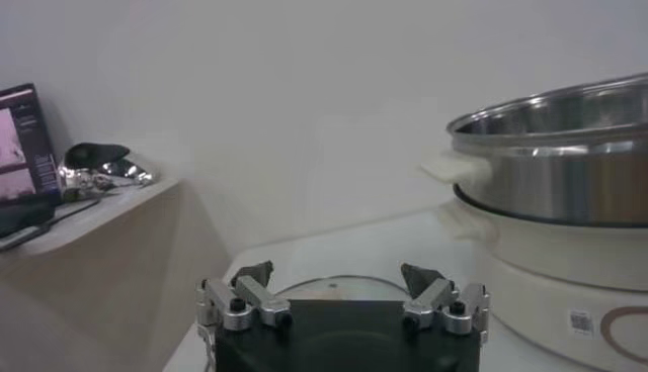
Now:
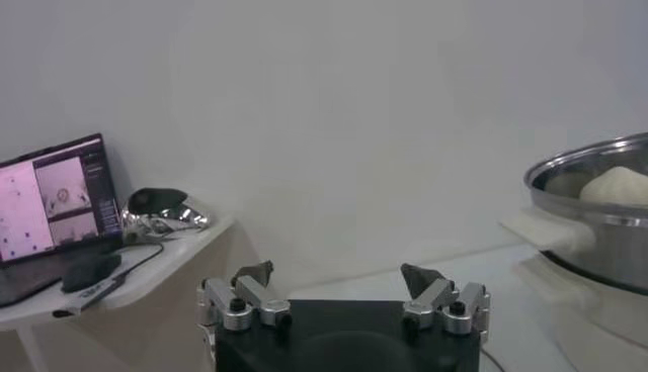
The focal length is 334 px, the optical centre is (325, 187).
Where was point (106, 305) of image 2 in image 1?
[27, 250]
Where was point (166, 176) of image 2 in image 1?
[109, 131]
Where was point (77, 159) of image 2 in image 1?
[7, 110]
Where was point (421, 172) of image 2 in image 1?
[369, 132]
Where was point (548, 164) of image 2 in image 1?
[472, 117]
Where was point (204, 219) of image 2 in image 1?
[148, 176]
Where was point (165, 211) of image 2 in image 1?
[106, 166]
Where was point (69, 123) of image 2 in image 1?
out of view
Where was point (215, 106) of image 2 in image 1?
[159, 58]
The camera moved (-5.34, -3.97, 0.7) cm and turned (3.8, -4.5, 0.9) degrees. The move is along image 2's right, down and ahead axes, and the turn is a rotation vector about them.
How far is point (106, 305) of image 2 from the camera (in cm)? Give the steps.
In image 1: (27, 250)
Lens distortion: small
Without the rotation = (27, 250) rotated by (-3.8, 4.5, -0.9) degrees = (68, 273)
Disparity in x = 68 - 106 = -38 px
Pixels from centre = 68 - 325 = -257 px
Depth = (focal length · move right - pixels from centre · move ahead) / disparity = (334 · (-5.34) - (-257) · 0.7) / (-38) = (-1783.56 - (-179.9)) / (-38) = -1603.66 / (-38) = 42.2 cm
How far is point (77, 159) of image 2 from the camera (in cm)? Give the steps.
In image 1: (7, 110)
Lens distortion: small
Without the rotation = (7, 110) rotated by (-3.8, 4.5, -0.9) degrees = (56, 142)
Disparity in x = 56 - 77 = -21 px
Pixels from centre = 56 - 325 = -269 px
Depth = (focal length · move right - pixels from centre · move ahead) / disparity = (334 · (-5.34) - (-269) · 0.7) / (-21) = (-1783.56 - (-188.3)) / (-21) = -1595.26 / (-21) = 76.0 cm
